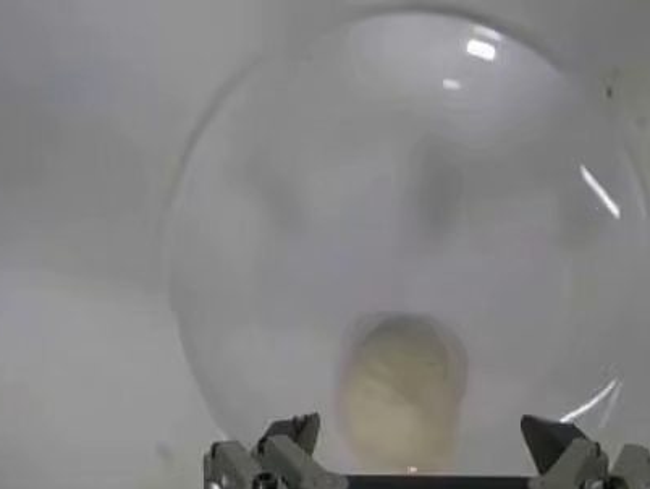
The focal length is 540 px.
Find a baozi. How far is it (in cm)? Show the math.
Pixel: (400, 389)
Edge pixels: (338, 394), (460, 394)
Apparent span = 460 − 338 = 122 px
Real span ≈ 8.0 cm
Depth = focal length × real span ÷ apparent span = 540 × 8.0 ÷ 122 = 35.4 cm
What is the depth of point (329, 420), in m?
0.347
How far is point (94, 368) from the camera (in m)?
0.329
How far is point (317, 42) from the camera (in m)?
0.326
